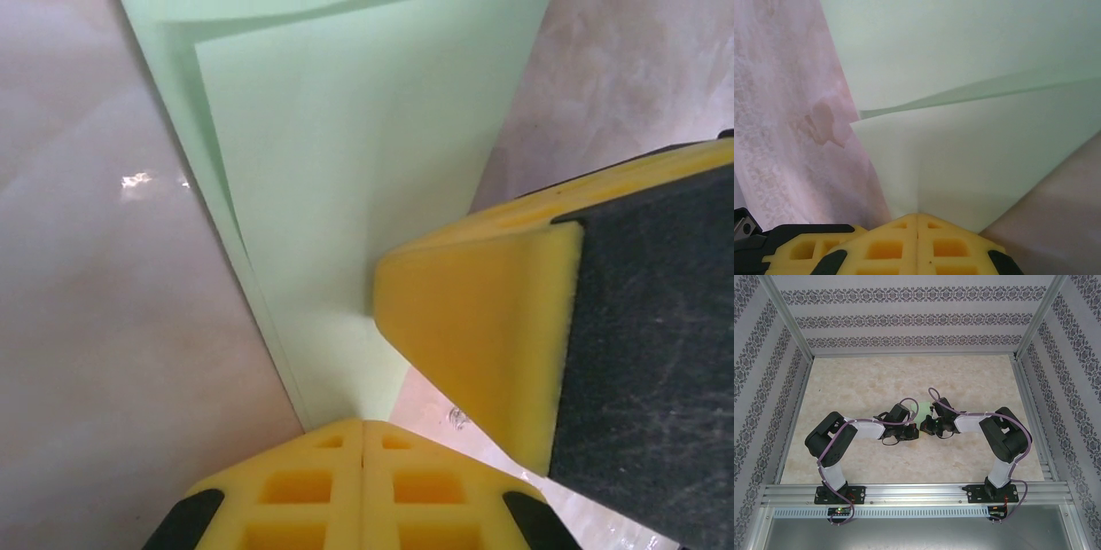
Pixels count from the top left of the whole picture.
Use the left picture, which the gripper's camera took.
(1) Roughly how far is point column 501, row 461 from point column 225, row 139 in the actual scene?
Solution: Roughly 11.6 centimetres
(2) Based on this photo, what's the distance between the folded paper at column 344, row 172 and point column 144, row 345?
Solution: Roughly 4.4 centimetres
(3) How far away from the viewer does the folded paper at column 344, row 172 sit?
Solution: Roughly 8.1 centimetres
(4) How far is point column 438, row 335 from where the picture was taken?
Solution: Roughly 7.2 centimetres
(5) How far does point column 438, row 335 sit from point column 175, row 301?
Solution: Roughly 4.1 centimetres
